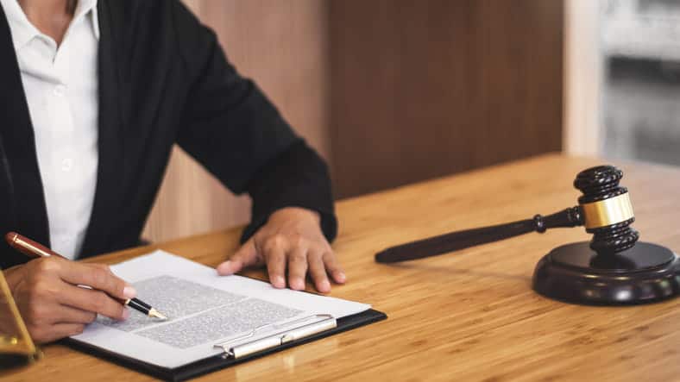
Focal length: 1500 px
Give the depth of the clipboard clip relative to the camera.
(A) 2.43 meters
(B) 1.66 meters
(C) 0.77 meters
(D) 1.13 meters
(D)

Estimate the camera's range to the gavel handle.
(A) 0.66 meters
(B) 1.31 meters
(B)

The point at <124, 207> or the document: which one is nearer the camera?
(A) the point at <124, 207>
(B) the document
(B)

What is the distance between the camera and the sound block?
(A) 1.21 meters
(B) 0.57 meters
(A)

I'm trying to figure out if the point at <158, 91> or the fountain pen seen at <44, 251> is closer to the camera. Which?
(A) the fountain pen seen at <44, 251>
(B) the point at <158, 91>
(A)

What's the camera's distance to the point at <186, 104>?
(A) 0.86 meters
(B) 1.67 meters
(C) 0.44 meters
(B)

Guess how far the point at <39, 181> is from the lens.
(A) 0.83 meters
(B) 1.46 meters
(B)

